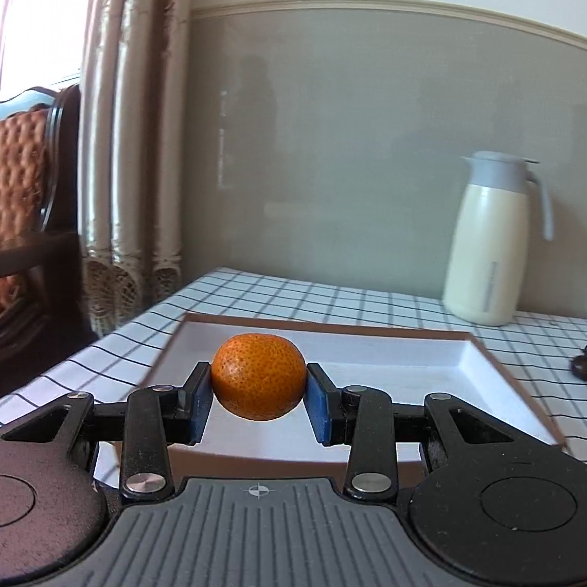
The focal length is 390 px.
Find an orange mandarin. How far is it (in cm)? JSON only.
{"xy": [259, 376], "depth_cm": 13.0}
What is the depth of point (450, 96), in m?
0.591
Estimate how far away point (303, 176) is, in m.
0.720
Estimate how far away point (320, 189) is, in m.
0.715
